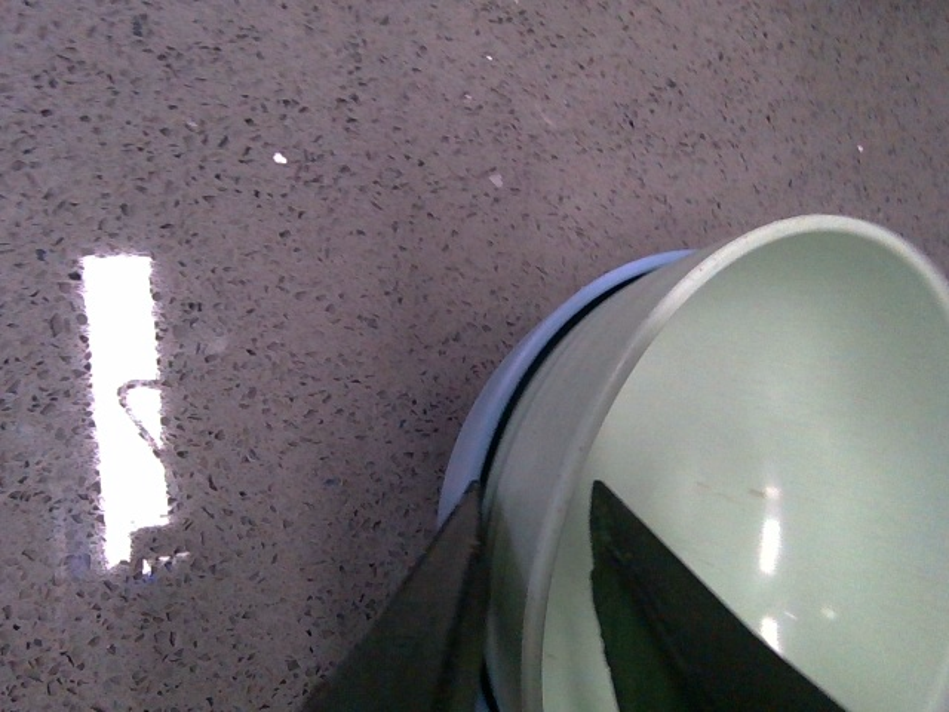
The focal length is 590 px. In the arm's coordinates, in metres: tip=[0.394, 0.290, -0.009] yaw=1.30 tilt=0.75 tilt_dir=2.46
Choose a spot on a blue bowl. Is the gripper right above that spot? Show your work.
Blue bowl: at (504, 402)
Going straight down, the gripper lands at: (521, 495)
Gap right in the picture ≈ 0.001 m
Gap up in the picture ≈ 0.017 m
Picture right, in the arm's axes = (cos(yaw), sin(yaw)) = (cos(1.30), sin(1.30)) = (0.267, 0.964)
Picture up, in the arm's axes = (-sin(yaw), cos(yaw)) = (-0.964, 0.267)
Move = gap right × picture right + gap up × picture up = 0.001 × (0.267, 0.964) + 0.017 × (-0.964, 0.267) = (-0.016, 0.006) m
Target = tip + move = (0.394, 0.290) + (-0.016, 0.006) = (0.378, 0.296) m
Length of the move = √((-0.016)² + 0.006²) = 0.017 m
Lined up (within 0.02 m)? 0.017 < 0.02, so yes
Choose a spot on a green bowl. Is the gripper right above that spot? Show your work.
Green bowl: at (771, 447)
Going straight down, the gripper lands at: (521, 495)
Gap right in the picture ≈ 0.096 m
Gap up in the picture ≈ 0.010 m
Picture right, in the arm's axes = (cos(yaw), sin(yaw)) = (cos(1.30), sin(1.30)) = (0.267, 0.964)
Picture up, in the arm's axes = (-sin(yaw), cos(yaw)) = (-0.964, 0.267)
Move = gap right × picture right + gap up × picture up = 0.096 × (0.267, 0.964) + 0.010 × (-0.964, 0.267) = (0.016, 0.095) m
Target = tip + move = (0.394, 0.290) + (0.016, 0.095) = (0.410, 0.385) m
Length of the move = √(0.016² + 0.095²) = 0.096 m
Lined up (within 0.02 m)? 0.096 ≥ 0.02, so no
